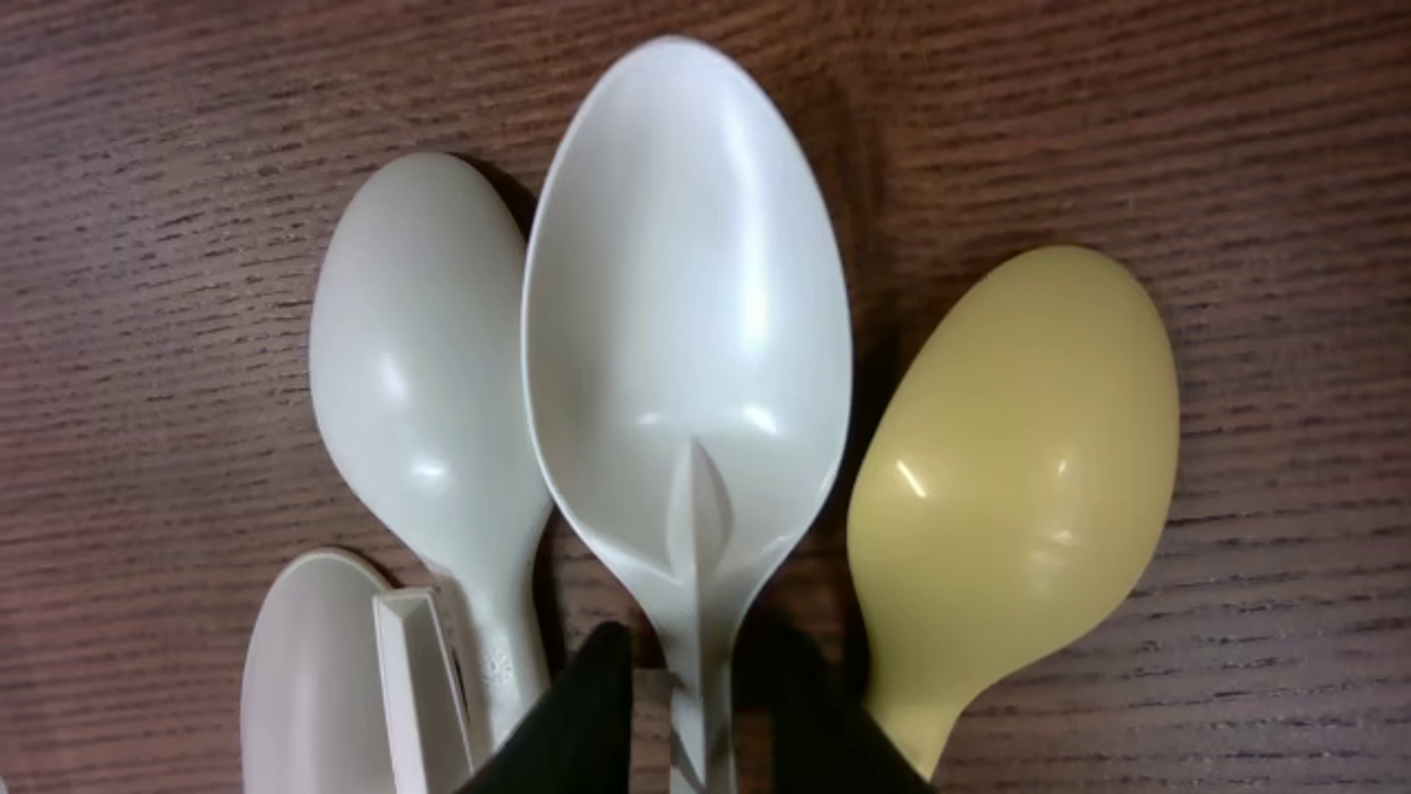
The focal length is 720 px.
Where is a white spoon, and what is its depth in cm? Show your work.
Position in the image: (688, 338)
Endpoints: (530, 414), (847, 414)
Size in the image = 847 - 530 = 317 px
Actual size ≈ 3.7 cm
Depth = focal length · actual size / size in the image = 720 · 3.7 / 317 = 8.4 cm
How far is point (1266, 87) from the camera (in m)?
0.079
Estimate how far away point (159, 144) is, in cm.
9.7
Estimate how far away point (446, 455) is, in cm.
8.8
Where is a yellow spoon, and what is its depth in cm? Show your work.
Position in the image: (1010, 495)
Endpoints: (866, 625), (1163, 329)
Size in the image = √((1163 - 866)² + (625 - 329)²) = 419 px
Actual size ≈ 4.7 cm
Depth = focal length · actual size / size in the image = 720 · 4.7 / 419 = 8.1 cm
